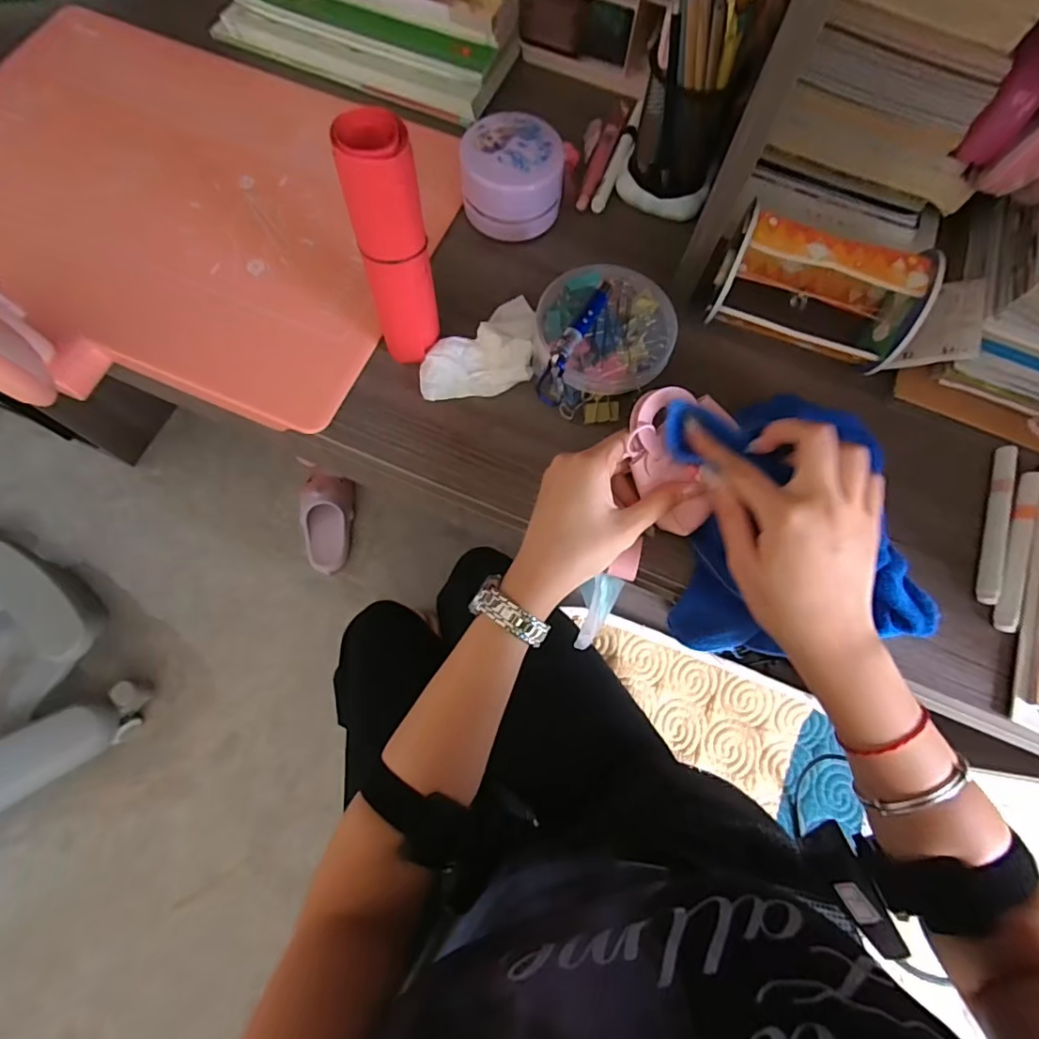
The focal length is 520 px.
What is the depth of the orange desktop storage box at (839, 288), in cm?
39.0
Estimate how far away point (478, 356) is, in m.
0.395
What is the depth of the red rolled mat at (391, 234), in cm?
34.0
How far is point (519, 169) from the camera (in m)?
0.411
